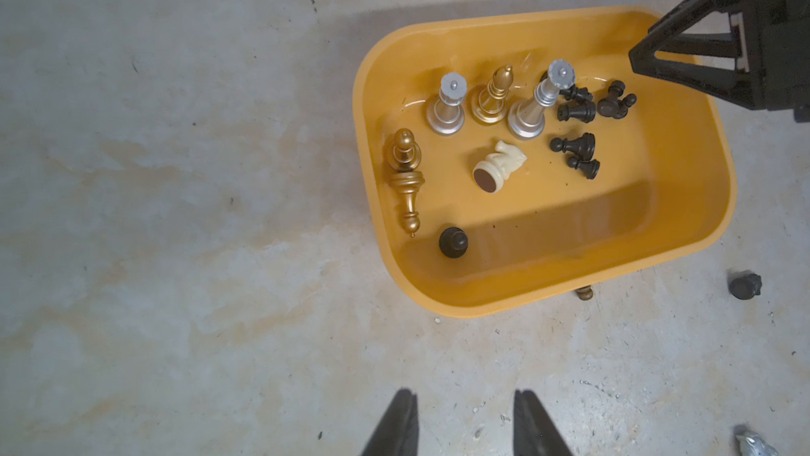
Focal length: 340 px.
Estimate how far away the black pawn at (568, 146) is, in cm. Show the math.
Physical size ≈ 3.3 cm
Opposite edges: (549, 146), (594, 146)
Apparent size = 594 - 549 = 45 px
Depth = focal length × physical size / apparent size = 340 × 3.3 / 45 = 24.9 cm
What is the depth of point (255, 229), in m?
0.225
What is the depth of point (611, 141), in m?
0.288
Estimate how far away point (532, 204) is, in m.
0.264
